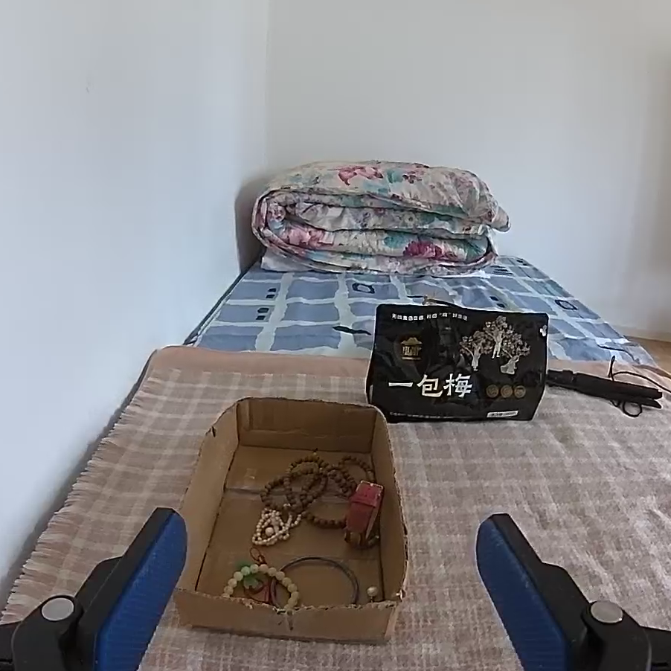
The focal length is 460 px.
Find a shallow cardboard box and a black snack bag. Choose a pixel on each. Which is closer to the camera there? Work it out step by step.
Shallow cardboard box: at (206, 478), depth ≈ 41.5 cm
Black snack bag: at (459, 374), depth ≈ 56.8 cm
Compare the depths: 41.5 < 56.8
Closer: shallow cardboard box
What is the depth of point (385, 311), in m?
0.541
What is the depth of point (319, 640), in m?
0.315
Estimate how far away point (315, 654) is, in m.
0.306
